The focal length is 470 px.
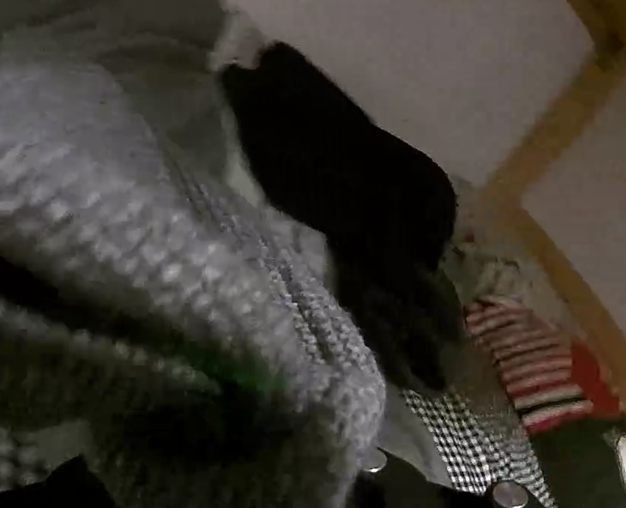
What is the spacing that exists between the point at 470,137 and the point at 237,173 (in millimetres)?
1035

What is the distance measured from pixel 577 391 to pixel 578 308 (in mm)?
332

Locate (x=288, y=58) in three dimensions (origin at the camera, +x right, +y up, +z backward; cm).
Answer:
(-2.3, 23.4, -52.5)

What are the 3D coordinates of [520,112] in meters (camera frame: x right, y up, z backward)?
(0.643, 0.425, -1.273)

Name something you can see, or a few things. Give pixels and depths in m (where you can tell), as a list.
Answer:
- grey knit sweater [64,245]
- black garment [343,185]: 0.516 m

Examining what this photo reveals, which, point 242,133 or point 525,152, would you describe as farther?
point 525,152

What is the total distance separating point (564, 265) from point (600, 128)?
43.7cm

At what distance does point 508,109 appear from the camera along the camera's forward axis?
1.258 metres

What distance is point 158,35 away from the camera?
1.859ft

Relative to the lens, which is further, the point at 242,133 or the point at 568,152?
the point at 568,152

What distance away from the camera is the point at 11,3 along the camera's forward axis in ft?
1.231

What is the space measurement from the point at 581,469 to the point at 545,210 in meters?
0.832

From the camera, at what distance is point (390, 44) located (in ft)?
3.443

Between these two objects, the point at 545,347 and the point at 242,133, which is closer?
the point at 242,133

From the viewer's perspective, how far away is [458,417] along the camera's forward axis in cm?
63.6

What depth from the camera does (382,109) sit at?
3.836 ft

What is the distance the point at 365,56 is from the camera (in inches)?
41.69

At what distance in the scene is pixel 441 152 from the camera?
1308 mm
